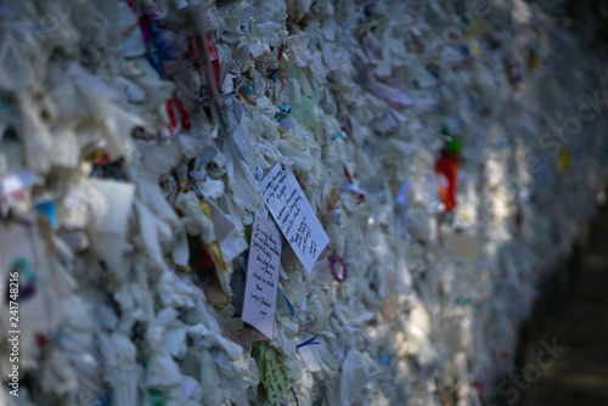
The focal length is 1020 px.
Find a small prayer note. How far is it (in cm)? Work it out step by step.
Position in the image: (263, 276)
Opposite edges: (260, 331), (265, 219)
Size in pixels = √((265 − 260)² + (331 − 219)²) = 112 px
Actual size ≈ 10.7 cm
Distance = focal length × actual size ÷ size in pixels = 1020 × 10.7 ÷ 112 = 97.4 cm
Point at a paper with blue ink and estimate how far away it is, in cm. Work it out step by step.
Position in the image: (293, 214)
Opposite edges: (271, 169), (315, 260)
Size in pixels = √((315 − 271)² + (260 − 169)²) = 101 px
Actual size ≈ 10.3 cm
Distance = focal length × actual size ÷ size in pixels = 1020 × 10.3 ÷ 101 = 104.0 cm
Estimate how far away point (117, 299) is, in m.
0.78
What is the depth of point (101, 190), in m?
0.76
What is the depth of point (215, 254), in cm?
88.4
